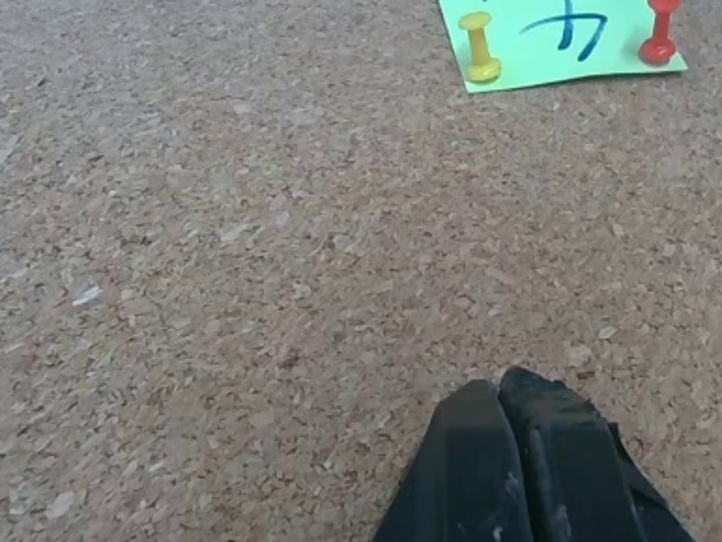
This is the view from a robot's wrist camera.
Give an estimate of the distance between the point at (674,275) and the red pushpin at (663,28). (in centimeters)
6.7 centimetres
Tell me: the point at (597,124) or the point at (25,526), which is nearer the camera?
the point at (25,526)
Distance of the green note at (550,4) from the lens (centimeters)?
18.2 centimetres
